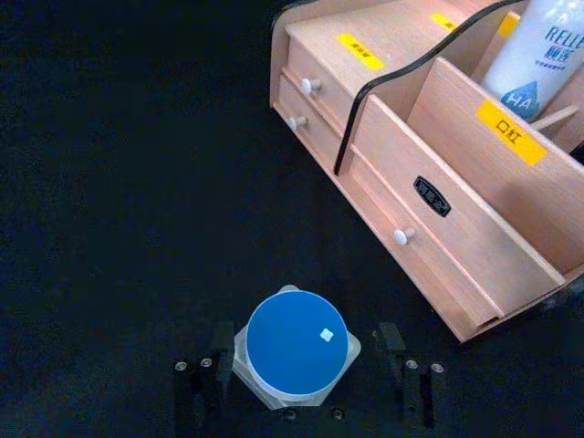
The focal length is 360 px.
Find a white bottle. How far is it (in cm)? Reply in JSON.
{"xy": [542, 54], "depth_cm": 20.6}
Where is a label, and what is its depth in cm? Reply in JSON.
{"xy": [509, 132], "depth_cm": 22.5}
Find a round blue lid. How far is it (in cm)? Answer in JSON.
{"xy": [297, 330], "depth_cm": 18.4}
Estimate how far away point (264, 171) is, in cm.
31.3
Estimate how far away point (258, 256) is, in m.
0.27
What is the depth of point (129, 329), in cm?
23.0
